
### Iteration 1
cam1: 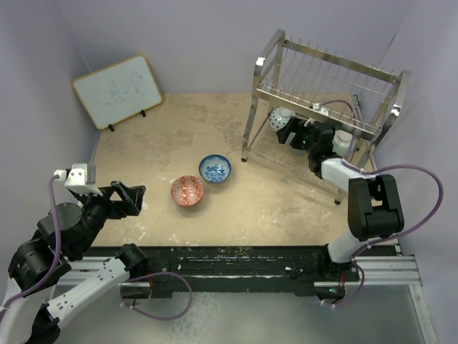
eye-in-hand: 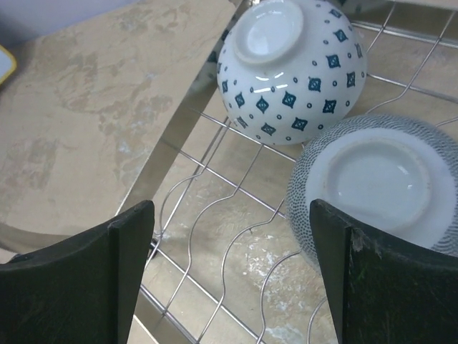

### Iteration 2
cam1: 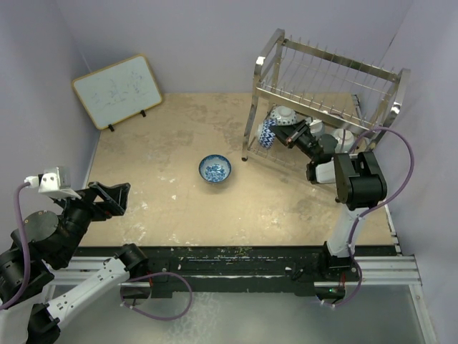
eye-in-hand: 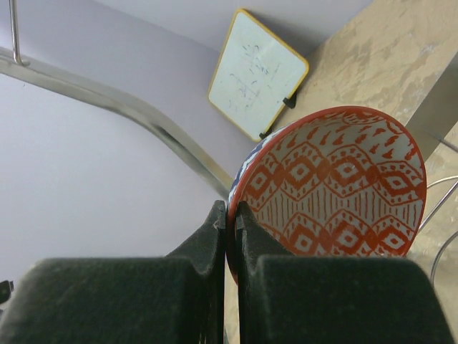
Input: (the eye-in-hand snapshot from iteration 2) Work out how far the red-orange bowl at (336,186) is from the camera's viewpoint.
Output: 17.5 cm

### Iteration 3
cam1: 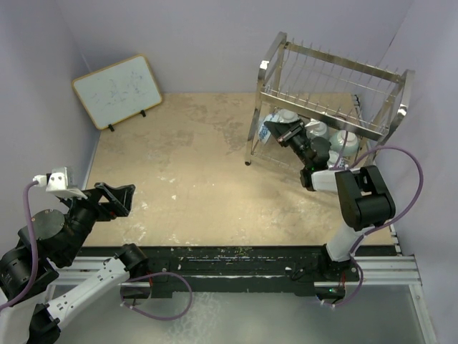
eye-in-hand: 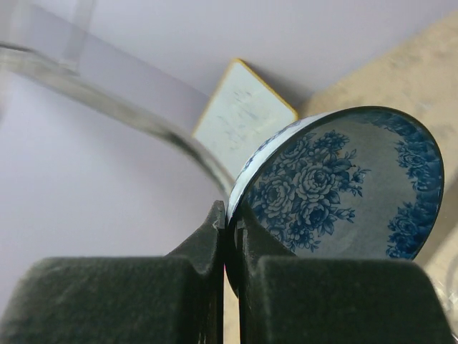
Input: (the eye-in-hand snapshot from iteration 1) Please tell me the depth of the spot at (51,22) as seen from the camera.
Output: 49.6 cm
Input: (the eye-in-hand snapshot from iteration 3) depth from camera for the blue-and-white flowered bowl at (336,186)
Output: 16.1 cm
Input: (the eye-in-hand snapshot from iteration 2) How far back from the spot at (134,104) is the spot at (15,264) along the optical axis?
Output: 59.0 cm
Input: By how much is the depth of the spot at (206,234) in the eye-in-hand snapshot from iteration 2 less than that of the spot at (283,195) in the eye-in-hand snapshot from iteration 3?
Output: 5.6 cm
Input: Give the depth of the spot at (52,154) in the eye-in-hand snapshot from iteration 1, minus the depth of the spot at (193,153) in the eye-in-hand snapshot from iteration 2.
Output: 22.8 cm
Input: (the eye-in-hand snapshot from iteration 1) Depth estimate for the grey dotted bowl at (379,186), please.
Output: 13.6 cm
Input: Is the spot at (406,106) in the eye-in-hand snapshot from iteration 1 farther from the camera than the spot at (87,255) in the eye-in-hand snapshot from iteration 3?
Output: no
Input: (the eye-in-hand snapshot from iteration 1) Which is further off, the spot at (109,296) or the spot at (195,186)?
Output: the spot at (195,186)
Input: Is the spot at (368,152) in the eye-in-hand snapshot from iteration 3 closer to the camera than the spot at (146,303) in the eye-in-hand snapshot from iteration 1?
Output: yes
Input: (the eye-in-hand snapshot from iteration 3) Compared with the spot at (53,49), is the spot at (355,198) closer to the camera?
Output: yes
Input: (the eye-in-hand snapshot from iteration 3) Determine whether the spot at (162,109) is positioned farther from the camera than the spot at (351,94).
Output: yes
